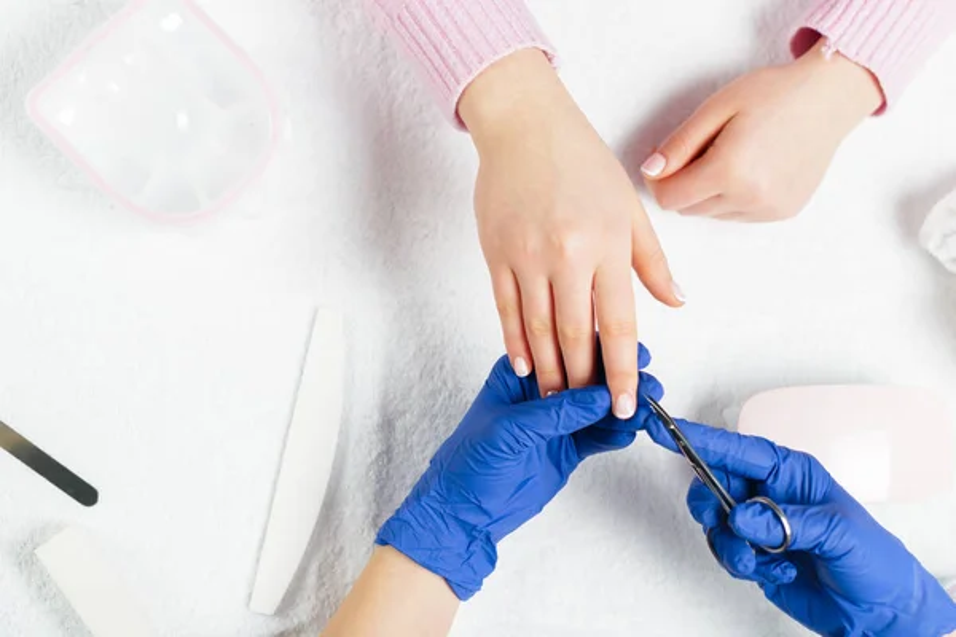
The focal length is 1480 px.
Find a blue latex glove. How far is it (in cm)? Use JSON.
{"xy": [504, 472], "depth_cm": 73.8}
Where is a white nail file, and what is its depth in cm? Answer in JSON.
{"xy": [303, 464], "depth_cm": 79.6}
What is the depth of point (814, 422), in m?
0.79
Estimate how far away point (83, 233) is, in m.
0.81
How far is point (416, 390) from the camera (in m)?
0.81
